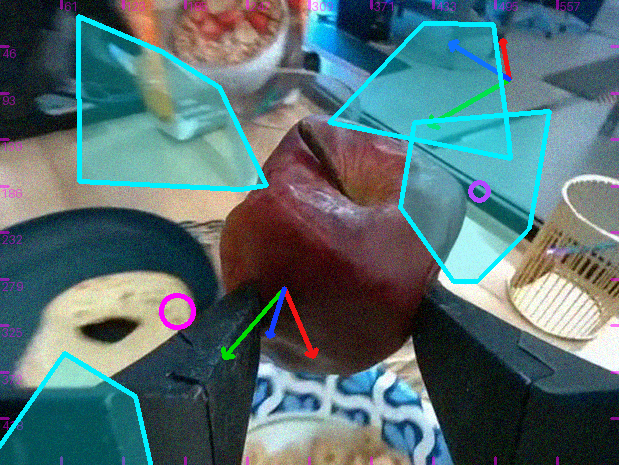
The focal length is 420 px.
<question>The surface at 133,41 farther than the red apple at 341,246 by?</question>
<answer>The surface at 133,41 is farther by 25.1cm.</answer>
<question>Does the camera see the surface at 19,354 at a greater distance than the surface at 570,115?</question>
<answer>No</answer>
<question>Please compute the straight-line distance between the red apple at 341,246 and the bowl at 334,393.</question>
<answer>That's roughly 17.1cm.</answer>
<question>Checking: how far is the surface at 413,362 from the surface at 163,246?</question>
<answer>The distance is about 20.7cm.</answer>
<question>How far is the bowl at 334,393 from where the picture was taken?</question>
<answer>Estimated at 23.7cm.</answer>
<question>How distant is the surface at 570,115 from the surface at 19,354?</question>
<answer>My estimate is 276.6cm.</answer>
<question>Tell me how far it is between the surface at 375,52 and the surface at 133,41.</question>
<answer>About 272.8cm.</answer>
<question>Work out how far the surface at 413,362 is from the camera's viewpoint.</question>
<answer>29.3cm, roughly.</answer>
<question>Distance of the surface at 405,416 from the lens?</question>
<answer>Close to 22.3cm.</answer>
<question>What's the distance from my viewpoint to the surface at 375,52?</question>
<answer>About 279.0cm from the camera.</answer>
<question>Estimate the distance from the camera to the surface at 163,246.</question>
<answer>32.4cm or so.</answer>
